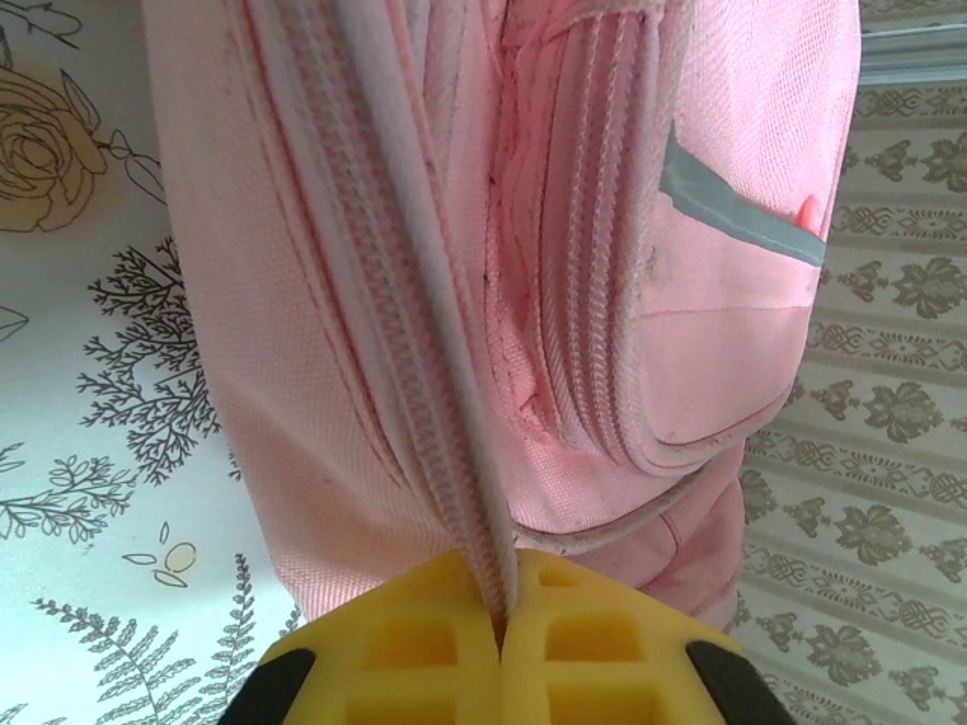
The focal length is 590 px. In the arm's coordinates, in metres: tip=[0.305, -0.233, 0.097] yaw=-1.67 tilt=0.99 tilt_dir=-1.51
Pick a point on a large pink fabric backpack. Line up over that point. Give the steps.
Large pink fabric backpack: at (502, 245)
Going straight down, the gripper lands at: (387, 531)
Gap right in the picture: about 0.032 m
Gap up in the picture: about 0.048 m
Picture right, in the arm's axes = (cos(yaw), sin(yaw)) = (cos(-1.67), sin(-1.67)) = (-0.099, -0.995)
Picture up, in the arm's axes = (-sin(yaw), cos(yaw)) = (0.995, -0.099)
Move = gap right * picture right + gap up * picture up = 0.032 * (-0.099, -0.995) + 0.048 * (0.995, -0.099) = (0.045, -0.037) m
Goal = tip + move = (0.305, -0.233) + (0.045, -0.037) = (0.350, -0.270) m
Length of the move = sqrt(0.045^2 + (-0.037)^2) = 0.058 m
Already lined up (within 0.02 m)? 0.058 >= 0.02, so no
